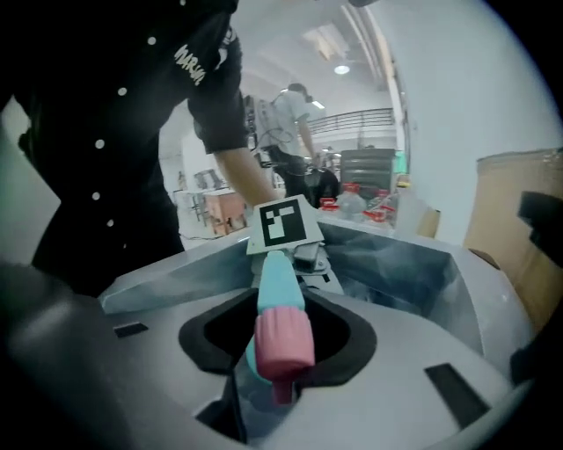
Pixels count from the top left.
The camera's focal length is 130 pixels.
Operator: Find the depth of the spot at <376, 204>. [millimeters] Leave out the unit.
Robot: 907
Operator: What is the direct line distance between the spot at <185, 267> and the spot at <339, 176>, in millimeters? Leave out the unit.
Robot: 1368
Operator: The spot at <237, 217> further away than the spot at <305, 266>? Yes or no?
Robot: yes
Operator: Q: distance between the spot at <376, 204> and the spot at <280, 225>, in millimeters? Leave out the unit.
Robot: 1064
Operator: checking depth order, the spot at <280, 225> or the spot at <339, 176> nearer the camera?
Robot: spot at <280, 225>
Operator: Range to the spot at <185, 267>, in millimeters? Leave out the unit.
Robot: 173
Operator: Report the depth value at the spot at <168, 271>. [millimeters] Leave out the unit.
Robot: 158
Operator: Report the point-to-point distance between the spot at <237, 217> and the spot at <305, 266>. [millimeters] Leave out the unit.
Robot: 2008
